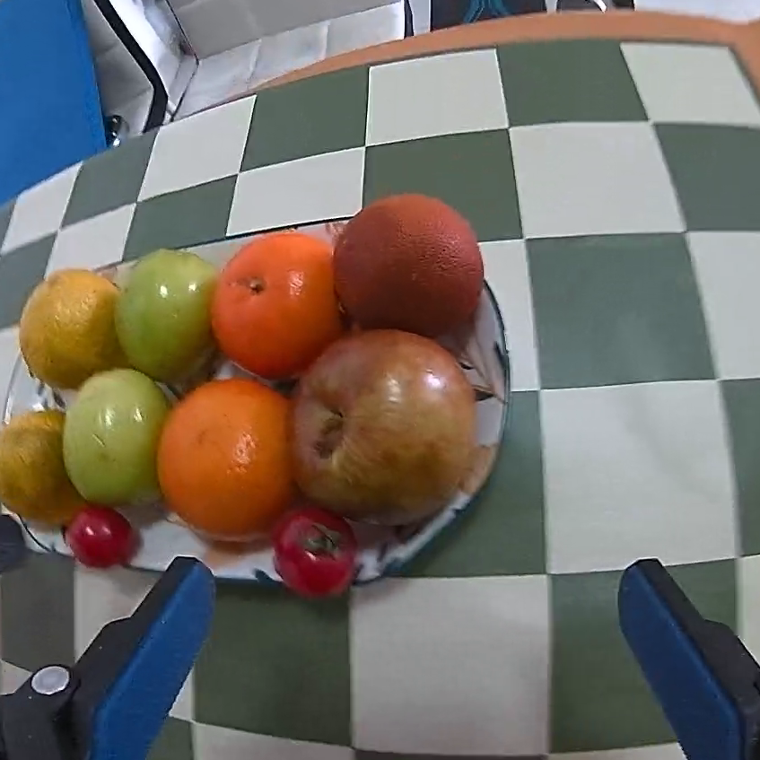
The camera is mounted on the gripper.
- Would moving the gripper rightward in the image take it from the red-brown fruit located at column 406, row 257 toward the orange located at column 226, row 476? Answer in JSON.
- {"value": "no"}
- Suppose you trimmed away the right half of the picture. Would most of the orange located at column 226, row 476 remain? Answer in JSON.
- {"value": "yes"}
